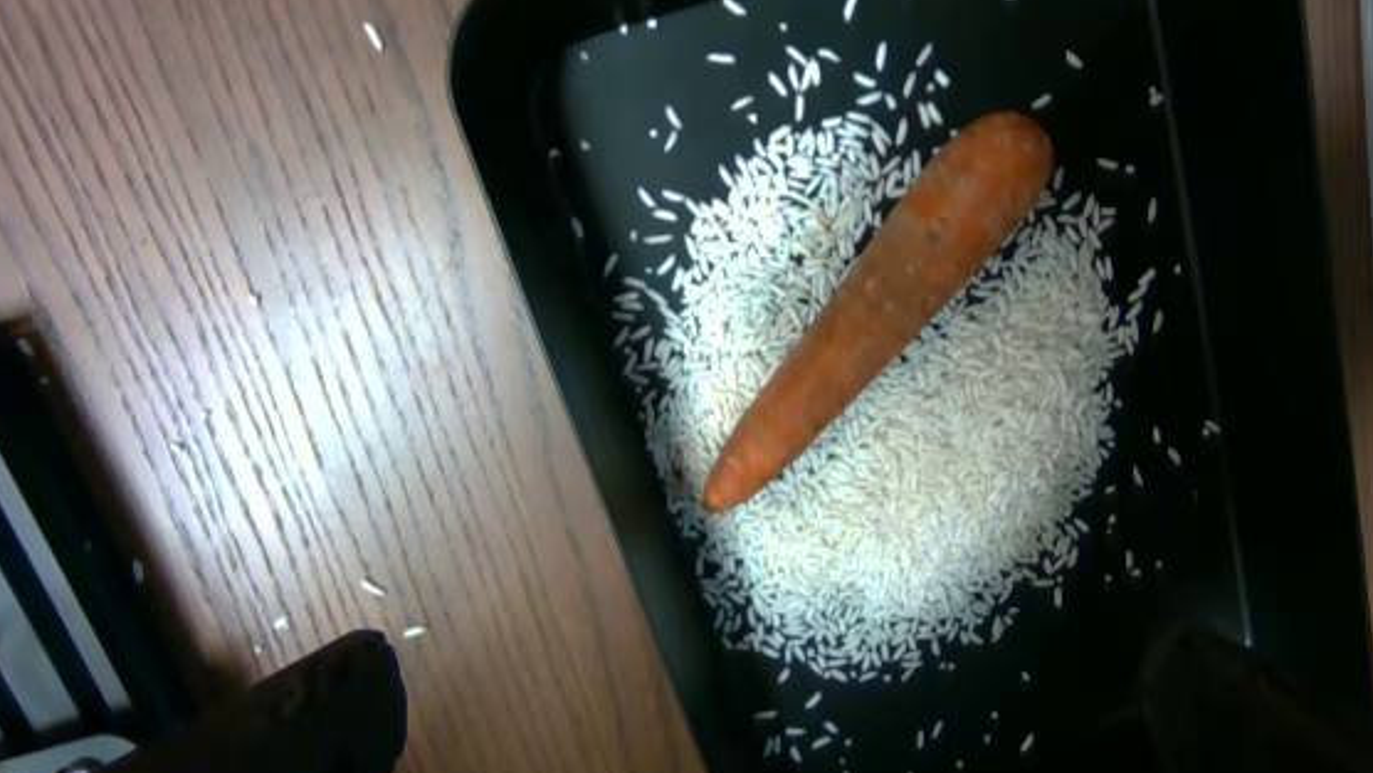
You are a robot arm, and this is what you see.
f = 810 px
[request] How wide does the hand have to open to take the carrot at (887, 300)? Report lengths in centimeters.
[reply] 2.3 centimeters.
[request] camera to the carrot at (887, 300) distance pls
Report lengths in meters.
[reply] 0.199 meters.
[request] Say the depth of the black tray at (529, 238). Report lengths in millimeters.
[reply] 191 millimeters.
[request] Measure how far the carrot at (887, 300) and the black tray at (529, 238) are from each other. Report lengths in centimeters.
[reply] 8.8 centimeters.
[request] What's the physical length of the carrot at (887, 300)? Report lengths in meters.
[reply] 0.123 meters.
